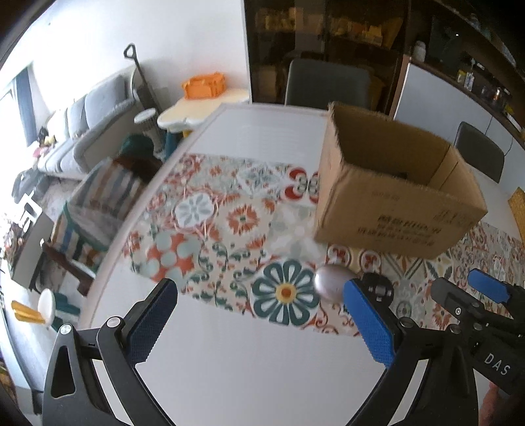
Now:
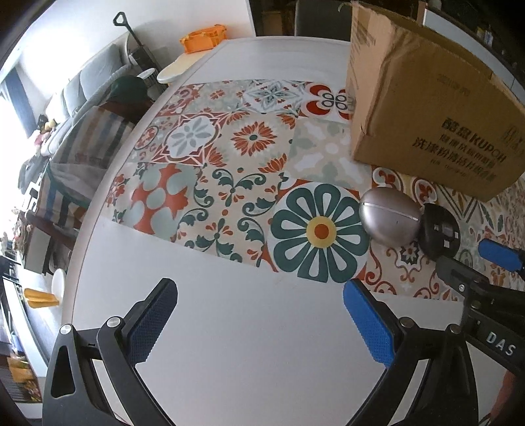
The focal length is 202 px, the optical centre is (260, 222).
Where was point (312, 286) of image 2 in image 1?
[278, 328]
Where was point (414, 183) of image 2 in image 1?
[361, 254]
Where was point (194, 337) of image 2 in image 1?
[197, 359]
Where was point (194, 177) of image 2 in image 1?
[198, 247]
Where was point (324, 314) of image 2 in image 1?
[286, 345]
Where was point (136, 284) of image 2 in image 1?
hidden
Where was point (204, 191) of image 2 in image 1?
[206, 259]
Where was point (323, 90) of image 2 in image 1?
[300, 174]
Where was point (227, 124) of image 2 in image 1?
[223, 205]
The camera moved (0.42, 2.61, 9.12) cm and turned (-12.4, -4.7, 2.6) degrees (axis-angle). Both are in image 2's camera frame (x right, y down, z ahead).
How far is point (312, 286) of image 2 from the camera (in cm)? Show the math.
In image 1: (278, 328)
Lens distortion: too large to triangulate
Depth by eye ≈ 15.5 cm
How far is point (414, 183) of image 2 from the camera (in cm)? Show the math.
In image 1: (361, 254)
Lens distortion: too large to triangulate
Depth by eye ≈ 17.2 cm
